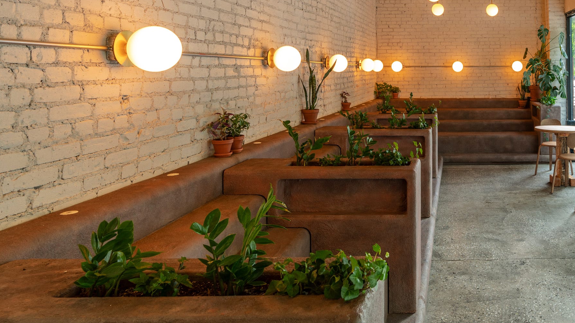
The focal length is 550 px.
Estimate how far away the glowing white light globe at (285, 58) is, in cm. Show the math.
Edge pixels: (273, 58), (301, 58)
Actual size: about 25.0 cm
Size in the image = 301 - 273 = 28 px
Depth = focal length * actual size / size in the image = 550 * 25.0 / 28 = 491.1 cm
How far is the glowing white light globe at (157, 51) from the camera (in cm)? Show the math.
Edge pixels: (126, 48), (181, 48)
Actual size: about 27.4 cm
Size in the image = 181 - 126 = 55 px
Depth = focal length * actual size / size in the image = 550 * 27.4 / 55 = 274.0 cm
